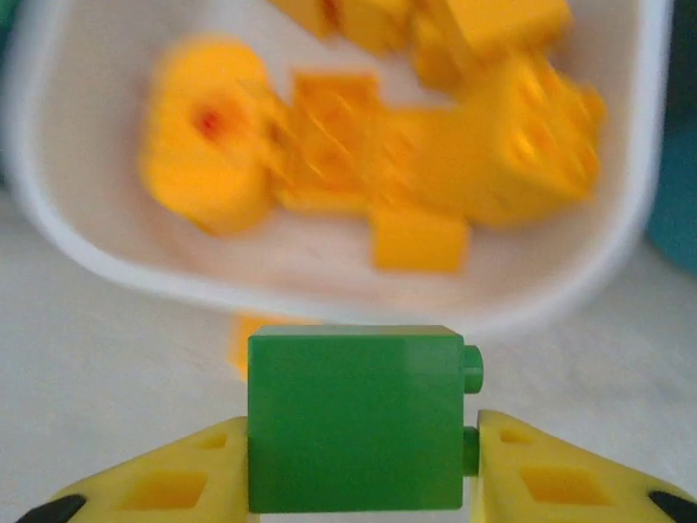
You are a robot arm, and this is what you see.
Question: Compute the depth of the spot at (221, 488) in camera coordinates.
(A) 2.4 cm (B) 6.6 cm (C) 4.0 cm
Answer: B

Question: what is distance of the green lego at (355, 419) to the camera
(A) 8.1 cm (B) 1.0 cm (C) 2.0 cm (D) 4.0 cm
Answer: A

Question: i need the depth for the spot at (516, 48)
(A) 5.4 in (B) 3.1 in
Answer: A

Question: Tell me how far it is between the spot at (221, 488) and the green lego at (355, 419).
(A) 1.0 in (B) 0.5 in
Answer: A

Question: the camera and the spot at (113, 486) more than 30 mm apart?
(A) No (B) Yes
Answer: B

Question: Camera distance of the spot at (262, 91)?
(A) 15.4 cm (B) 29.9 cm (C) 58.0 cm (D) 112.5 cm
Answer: A

